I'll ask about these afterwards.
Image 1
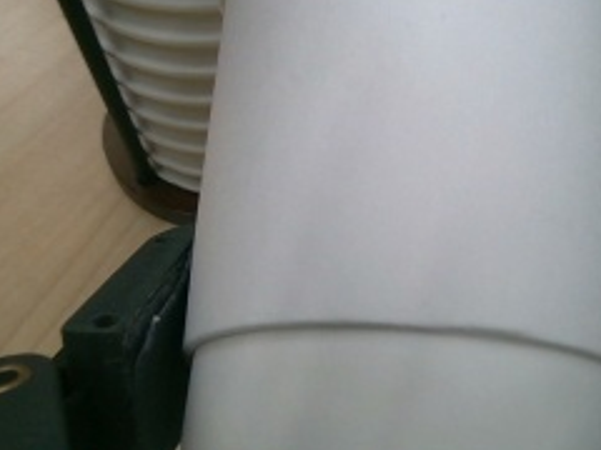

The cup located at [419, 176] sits 61 millimeters from the camera.
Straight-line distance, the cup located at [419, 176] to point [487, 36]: 19 millimeters.
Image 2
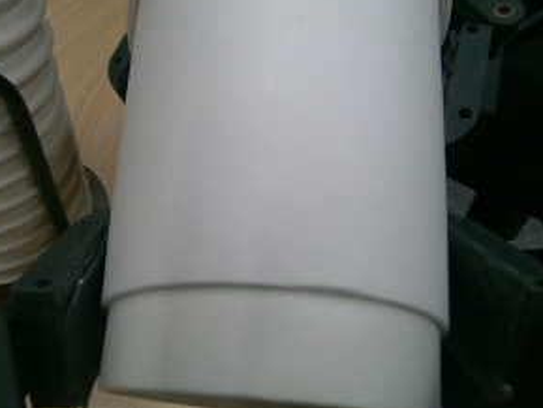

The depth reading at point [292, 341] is 57 millimeters.
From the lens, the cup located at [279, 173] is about 62 millimeters away.
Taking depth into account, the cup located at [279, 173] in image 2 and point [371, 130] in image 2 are 17 millimeters apart.
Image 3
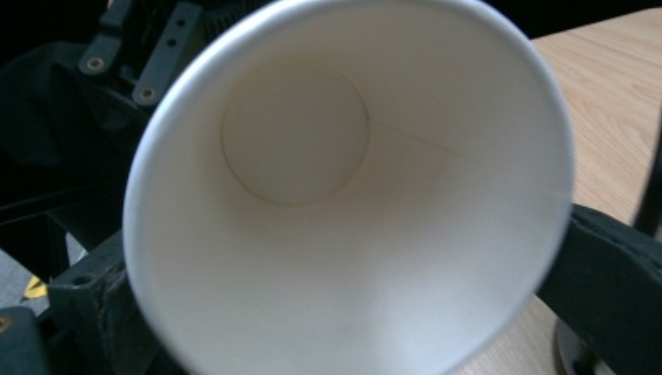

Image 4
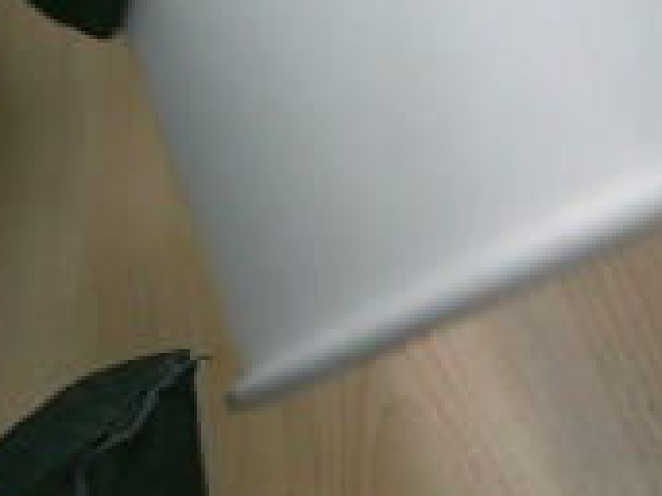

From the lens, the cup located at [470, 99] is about 77 millimeters away.
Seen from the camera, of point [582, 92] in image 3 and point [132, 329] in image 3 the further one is point [582, 92] in image 3.
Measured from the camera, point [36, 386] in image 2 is 66 millimeters away.
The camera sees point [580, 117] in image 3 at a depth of 320 millimeters.
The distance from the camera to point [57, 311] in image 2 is 62 millimeters.
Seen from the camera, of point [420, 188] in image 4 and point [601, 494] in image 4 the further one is point [601, 494] in image 4.
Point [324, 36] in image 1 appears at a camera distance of 67 millimeters.
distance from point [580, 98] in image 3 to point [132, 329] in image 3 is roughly 412 millimeters
